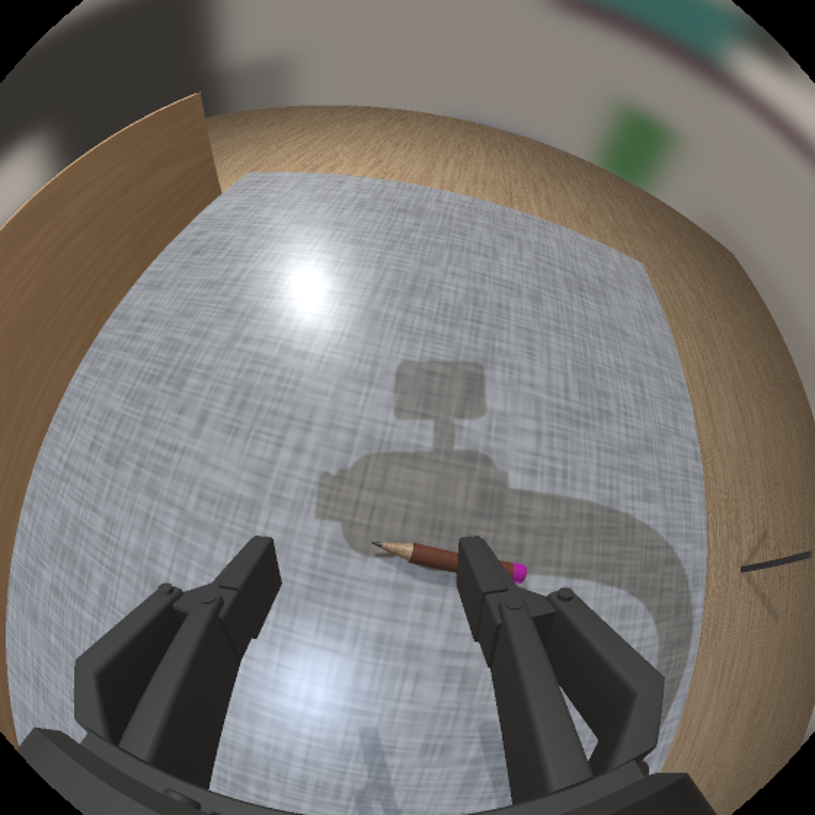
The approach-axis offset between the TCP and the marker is 77mm.
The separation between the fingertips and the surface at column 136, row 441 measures 242mm.
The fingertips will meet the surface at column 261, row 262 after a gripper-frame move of 135mm left, 194mm up and 236mm forward.
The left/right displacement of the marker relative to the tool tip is 41mm right.
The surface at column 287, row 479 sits 130mm from the gripper's fingertips.
